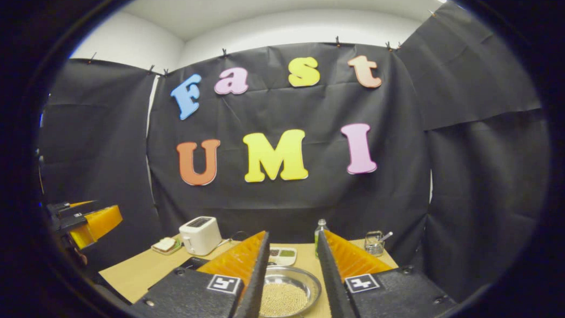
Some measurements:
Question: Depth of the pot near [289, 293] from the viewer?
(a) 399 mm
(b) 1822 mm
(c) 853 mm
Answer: a

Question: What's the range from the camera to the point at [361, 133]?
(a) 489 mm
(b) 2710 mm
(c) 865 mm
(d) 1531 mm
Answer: c

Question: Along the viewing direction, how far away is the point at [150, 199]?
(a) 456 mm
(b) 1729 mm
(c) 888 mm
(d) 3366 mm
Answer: c

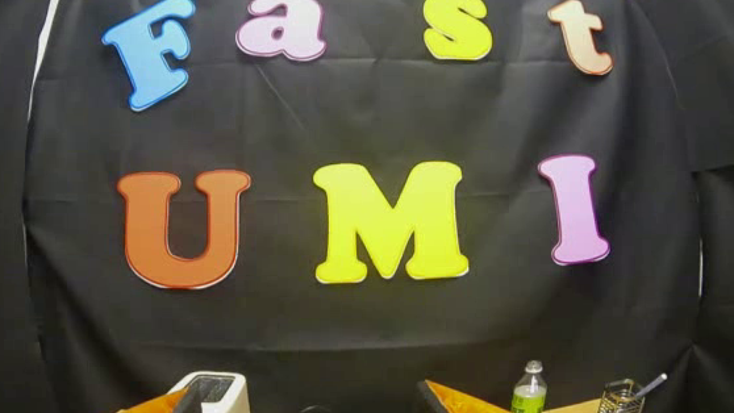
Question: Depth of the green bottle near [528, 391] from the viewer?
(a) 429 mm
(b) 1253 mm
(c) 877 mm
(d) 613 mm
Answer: d

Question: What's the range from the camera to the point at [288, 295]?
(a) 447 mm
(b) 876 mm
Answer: b

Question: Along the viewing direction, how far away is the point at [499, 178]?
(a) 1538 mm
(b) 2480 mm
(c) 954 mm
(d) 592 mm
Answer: c

